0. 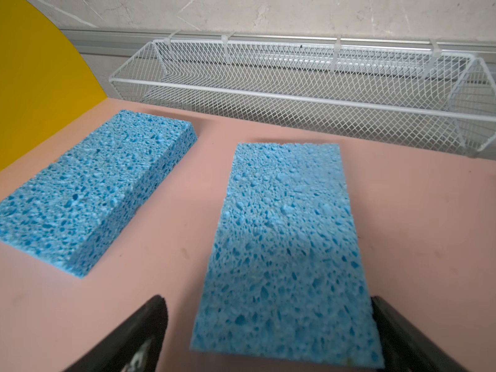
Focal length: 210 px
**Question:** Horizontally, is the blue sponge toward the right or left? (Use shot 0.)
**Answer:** Left

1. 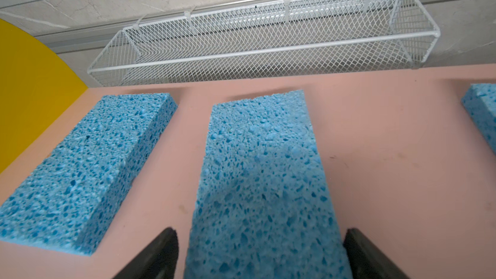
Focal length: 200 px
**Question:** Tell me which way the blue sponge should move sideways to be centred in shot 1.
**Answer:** Right

